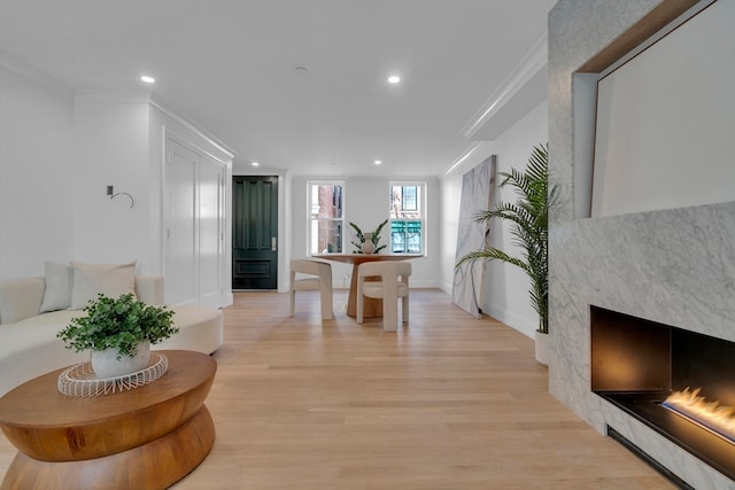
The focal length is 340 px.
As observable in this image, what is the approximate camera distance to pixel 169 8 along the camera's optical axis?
2090mm

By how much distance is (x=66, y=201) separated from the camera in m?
3.21

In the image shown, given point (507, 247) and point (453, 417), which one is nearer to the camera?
point (453, 417)

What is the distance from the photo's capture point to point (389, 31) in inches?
90.8

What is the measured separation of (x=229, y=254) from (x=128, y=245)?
1964 mm

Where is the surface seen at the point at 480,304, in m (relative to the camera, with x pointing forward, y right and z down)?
(4.41, 1.47, 0.78)

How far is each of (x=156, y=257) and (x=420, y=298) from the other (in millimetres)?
4056

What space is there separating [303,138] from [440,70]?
237 centimetres

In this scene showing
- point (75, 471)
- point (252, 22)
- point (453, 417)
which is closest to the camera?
point (75, 471)

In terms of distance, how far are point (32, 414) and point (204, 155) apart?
13.1ft

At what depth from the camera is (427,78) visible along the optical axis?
2.94 m

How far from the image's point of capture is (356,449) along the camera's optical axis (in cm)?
156

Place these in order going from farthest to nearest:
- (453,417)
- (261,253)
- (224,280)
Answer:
(261,253)
(224,280)
(453,417)

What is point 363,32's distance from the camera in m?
2.32

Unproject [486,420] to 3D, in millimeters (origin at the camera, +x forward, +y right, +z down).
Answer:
(1805, 634, 937)

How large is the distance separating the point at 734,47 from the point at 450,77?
1.95 metres

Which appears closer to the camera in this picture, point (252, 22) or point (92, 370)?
point (92, 370)

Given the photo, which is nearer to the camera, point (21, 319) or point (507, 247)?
point (21, 319)

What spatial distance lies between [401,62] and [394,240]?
4.93 metres

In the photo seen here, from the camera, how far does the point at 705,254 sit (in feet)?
3.91

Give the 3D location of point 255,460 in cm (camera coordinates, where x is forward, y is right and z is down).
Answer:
(148, -49, 94)

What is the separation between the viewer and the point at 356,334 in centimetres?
357

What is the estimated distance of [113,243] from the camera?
332cm
